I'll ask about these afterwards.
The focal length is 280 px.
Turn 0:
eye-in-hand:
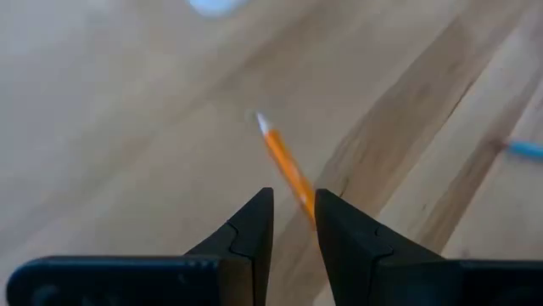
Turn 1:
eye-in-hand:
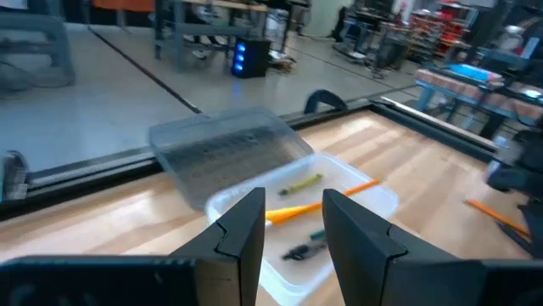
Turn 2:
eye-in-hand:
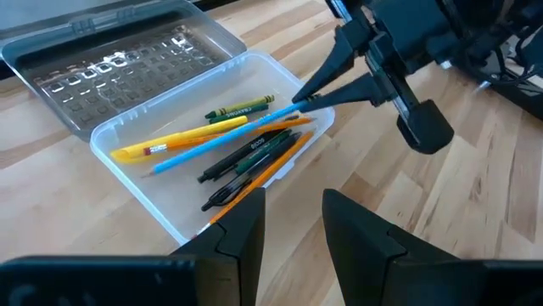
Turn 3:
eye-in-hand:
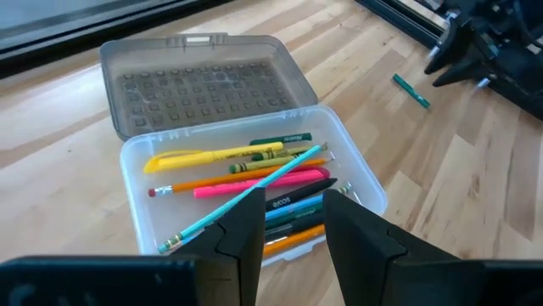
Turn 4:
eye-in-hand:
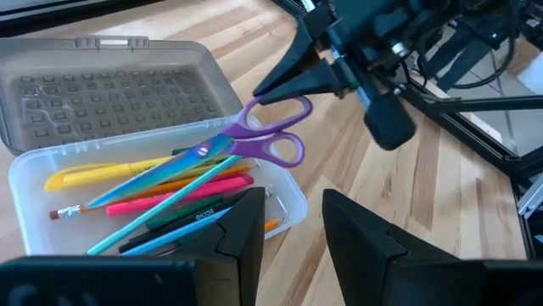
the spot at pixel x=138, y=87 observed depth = 12.8 inches
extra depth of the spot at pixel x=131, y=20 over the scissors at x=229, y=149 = 6.3 inches
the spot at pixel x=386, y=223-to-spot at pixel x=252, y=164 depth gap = 10.1 inches
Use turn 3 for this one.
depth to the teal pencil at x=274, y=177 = 10.8 inches
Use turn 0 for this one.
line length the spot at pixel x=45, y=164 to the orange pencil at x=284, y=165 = 4.2 inches
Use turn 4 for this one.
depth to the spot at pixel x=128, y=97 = 12.3 inches
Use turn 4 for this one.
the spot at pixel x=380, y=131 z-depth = 8.1 inches
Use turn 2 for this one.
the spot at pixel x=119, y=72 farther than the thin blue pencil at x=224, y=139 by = 1.6 inches
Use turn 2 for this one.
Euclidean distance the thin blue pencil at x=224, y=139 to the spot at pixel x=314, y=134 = 4.4 inches
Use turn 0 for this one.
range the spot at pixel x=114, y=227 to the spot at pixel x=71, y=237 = 0.6 inches
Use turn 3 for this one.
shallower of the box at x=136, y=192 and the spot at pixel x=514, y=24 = the box at x=136, y=192
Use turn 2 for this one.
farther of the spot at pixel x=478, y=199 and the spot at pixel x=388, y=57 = the spot at pixel x=478, y=199
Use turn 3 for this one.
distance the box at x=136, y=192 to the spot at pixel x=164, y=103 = 4.2 inches
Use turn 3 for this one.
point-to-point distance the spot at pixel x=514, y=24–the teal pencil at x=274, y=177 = 13.1 inches
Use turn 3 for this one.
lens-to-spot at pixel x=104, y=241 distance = 8.6 inches
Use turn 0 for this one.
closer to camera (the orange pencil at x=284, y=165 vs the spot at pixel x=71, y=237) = the spot at pixel x=71, y=237
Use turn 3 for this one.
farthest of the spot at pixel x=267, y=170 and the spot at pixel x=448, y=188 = the spot at pixel x=448, y=188
